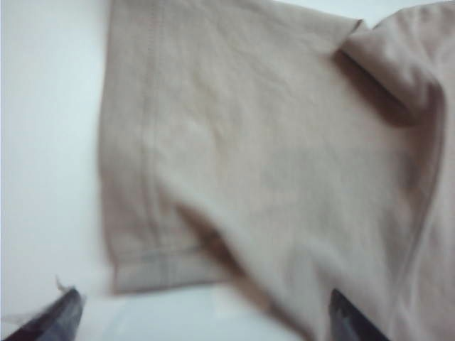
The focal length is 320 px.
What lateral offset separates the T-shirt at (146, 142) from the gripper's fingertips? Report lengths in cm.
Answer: 3.6 left
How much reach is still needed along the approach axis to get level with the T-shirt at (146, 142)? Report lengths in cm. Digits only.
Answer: 8.6
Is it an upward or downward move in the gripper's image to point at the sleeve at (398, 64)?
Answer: up
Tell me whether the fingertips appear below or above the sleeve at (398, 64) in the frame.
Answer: below
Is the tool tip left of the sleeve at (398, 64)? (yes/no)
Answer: yes
